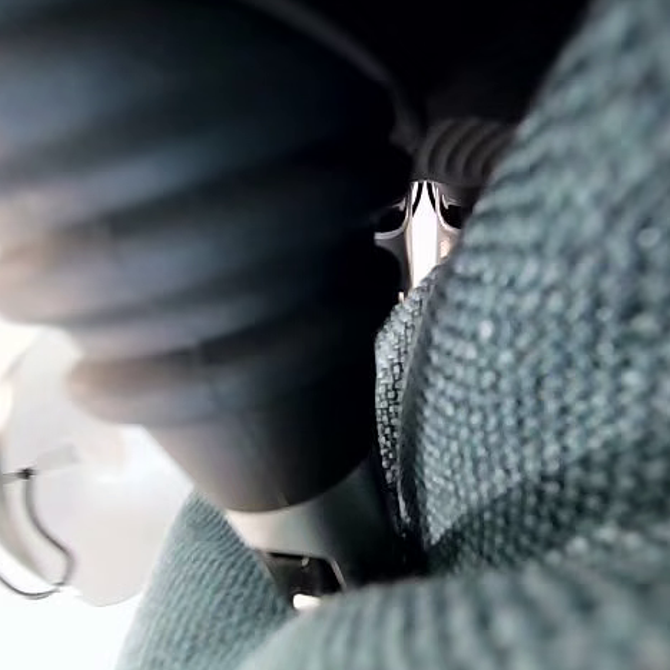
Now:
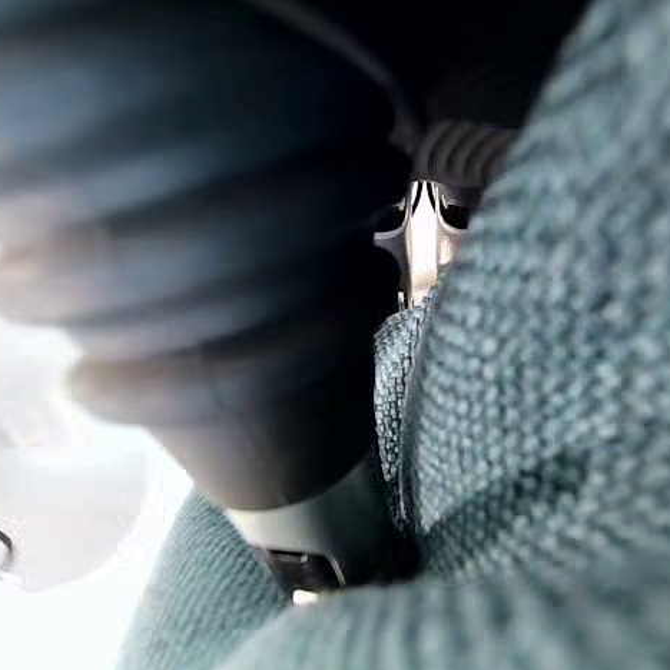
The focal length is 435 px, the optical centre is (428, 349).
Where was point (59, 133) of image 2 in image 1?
on the gripper
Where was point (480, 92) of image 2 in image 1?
on the gripper
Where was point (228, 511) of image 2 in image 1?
on the gripper
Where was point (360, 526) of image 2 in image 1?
on the gripper
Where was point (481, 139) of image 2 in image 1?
on the gripper
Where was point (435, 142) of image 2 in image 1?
on the gripper
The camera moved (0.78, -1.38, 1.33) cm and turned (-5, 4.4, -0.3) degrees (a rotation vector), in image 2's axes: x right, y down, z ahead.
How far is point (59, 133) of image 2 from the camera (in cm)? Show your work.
Same point in image 1: it moves with the camera, so can't triangulate
Depth ≈ 3.9 cm
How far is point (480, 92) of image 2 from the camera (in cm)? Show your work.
Same point in image 1: it moves with the camera, so can't triangulate
Depth ≈ 6.2 cm
